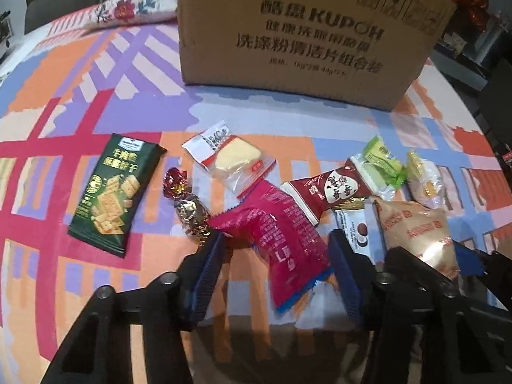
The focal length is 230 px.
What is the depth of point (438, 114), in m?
0.274
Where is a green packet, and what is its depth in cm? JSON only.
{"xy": [123, 172], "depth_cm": 13.7}
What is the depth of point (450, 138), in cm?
24.9
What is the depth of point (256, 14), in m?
0.148
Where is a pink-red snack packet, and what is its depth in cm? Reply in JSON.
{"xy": [268, 218], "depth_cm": 12.5}
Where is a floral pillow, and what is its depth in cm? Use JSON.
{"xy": [152, 3], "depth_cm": 25.1}
